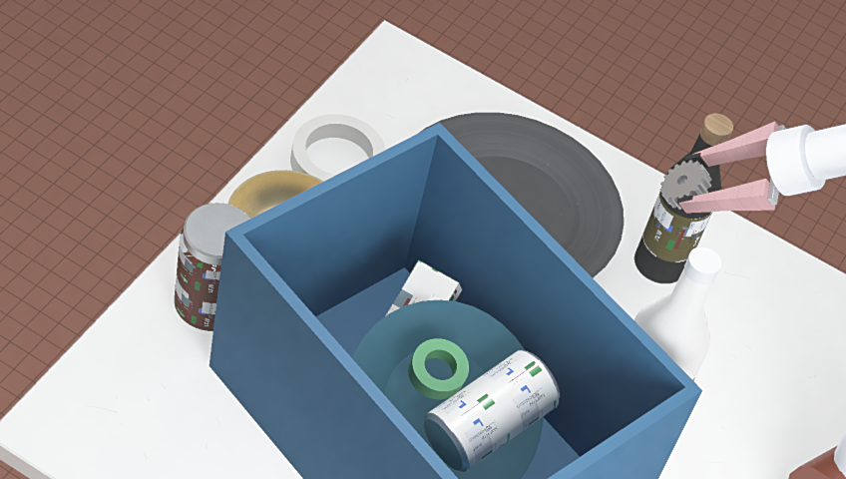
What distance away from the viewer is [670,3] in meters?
3.639

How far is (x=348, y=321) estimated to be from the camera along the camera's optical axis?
6.307ft

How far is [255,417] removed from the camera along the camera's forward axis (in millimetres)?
1826

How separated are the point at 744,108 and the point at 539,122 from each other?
144.8 centimetres

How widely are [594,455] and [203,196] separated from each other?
1649 millimetres

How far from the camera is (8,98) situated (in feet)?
10.538

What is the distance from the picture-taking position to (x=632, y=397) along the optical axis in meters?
1.743

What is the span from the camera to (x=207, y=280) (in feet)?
5.965

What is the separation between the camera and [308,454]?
1.763 metres

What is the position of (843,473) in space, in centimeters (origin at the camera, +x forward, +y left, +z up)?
(173.1, -39.6, -22.0)

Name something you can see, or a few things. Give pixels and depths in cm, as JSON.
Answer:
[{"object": "can", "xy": [492, 410], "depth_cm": 173.3}]

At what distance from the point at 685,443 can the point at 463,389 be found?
280 mm

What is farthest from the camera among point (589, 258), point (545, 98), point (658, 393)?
point (545, 98)

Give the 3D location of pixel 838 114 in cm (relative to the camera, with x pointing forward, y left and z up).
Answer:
(352.0, -79.6, 24.0)

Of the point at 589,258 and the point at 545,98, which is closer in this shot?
the point at 589,258

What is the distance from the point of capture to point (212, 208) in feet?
6.001

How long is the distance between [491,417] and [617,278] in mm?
349

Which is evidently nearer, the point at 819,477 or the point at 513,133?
the point at 819,477
